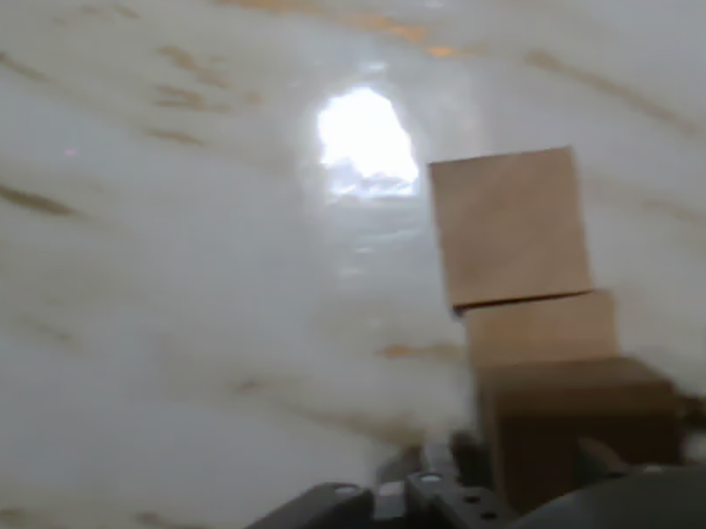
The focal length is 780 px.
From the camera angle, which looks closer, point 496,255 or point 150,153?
point 496,255

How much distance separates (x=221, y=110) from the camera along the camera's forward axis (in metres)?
0.378

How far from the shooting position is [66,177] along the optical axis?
38.6 cm

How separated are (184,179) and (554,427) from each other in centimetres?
21.5

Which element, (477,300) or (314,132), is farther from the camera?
(314,132)

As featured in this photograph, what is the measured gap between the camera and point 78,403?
1.282ft

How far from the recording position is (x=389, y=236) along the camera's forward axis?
37.2cm

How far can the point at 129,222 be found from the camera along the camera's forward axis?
38.4cm

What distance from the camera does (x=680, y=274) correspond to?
0.360 meters

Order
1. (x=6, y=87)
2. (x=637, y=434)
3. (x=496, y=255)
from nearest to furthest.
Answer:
(x=637, y=434) → (x=496, y=255) → (x=6, y=87)

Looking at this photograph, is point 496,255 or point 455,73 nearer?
point 496,255

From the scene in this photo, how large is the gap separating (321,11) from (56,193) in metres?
0.155

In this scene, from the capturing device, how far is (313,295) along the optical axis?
1.236 ft

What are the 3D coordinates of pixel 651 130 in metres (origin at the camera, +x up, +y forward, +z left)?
(0.062, 0.360, -0.138)

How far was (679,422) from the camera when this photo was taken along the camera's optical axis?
253 millimetres

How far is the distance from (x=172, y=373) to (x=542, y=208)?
0.195m

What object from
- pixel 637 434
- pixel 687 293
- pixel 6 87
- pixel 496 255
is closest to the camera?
pixel 637 434

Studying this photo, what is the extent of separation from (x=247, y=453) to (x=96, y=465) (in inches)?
2.98

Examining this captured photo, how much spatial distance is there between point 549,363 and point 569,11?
168 mm

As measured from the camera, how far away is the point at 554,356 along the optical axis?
308mm

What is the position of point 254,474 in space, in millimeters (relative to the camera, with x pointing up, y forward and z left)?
(-102, 383, 48)

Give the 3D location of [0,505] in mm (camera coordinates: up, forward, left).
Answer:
(-120, 398, 175)
